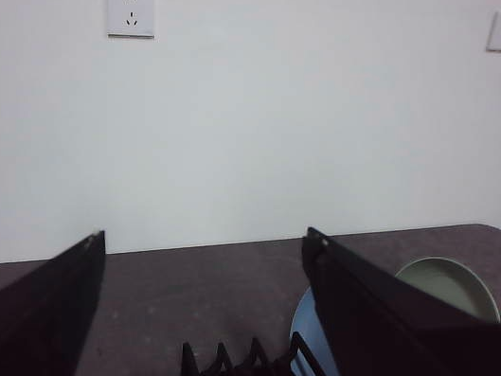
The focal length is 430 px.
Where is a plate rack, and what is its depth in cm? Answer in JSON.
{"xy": [250, 363], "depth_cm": 63.3}
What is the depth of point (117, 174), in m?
0.886
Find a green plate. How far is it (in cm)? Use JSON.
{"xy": [454, 284], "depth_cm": 66.4}
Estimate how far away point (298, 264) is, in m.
0.943
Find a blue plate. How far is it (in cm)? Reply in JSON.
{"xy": [306, 322], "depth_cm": 66.8}
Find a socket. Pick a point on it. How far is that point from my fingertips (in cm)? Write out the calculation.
Where the fingertips would meet: pixel (204, 243), depth: about 13.3 cm
Socket: pixel (131, 10), depth: about 79.4 cm
Forward = object depth - fingertip depth = 79.4 - 13.3 = 66.1 cm
Right of the fingertips: about -13.6 cm
Down from the fingertips: about -29.6 cm
Straight-line distance = sqrt(forward^2 + right^2 + down^2) = sqrt(66.1^2 + (-13.6)^2 + (-29.6)^2) = 73.7 cm
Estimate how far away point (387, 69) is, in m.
0.963
